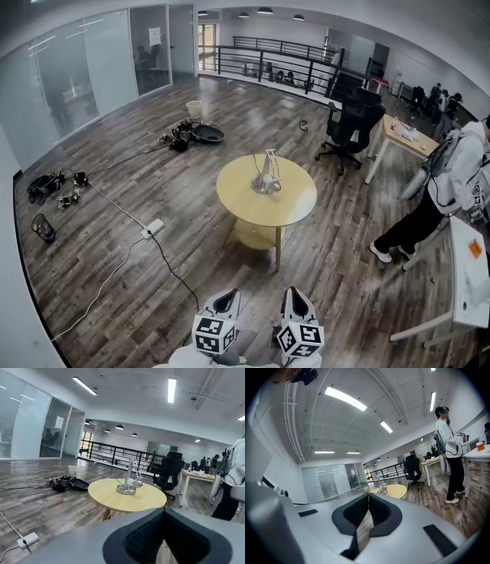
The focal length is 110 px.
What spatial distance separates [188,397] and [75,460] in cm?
554.4

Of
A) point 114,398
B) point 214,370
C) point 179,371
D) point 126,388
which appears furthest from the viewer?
point 114,398

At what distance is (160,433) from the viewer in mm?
5118

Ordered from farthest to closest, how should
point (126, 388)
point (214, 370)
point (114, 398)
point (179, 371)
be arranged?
point (114, 398) → point (126, 388) → point (179, 371) → point (214, 370)

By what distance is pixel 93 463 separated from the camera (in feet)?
17.133

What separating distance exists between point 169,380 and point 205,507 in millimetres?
3211

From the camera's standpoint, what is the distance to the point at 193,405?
132.42 inches

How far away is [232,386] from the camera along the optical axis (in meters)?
1.380

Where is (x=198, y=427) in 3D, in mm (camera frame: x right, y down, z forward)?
(3062, -1644, 3436)

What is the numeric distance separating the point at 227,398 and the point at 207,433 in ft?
5.559

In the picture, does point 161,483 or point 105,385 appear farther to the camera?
point 105,385

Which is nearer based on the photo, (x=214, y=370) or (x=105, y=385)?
(x=214, y=370)

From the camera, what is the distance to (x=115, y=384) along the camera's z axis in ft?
13.549

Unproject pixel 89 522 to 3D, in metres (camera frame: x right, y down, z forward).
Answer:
(-0.474, 0.754, 1.463)

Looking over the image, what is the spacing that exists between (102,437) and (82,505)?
4905mm

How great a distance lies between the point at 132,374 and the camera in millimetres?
3142

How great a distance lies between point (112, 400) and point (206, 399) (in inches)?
169.43

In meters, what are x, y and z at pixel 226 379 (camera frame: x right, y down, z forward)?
(2.536, -2.353, 1.342)

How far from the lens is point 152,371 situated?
2646 millimetres

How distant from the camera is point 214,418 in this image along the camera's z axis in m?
3.079

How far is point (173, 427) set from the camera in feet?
12.791

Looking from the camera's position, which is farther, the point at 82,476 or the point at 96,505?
the point at 82,476

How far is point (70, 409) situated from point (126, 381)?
2.795 m
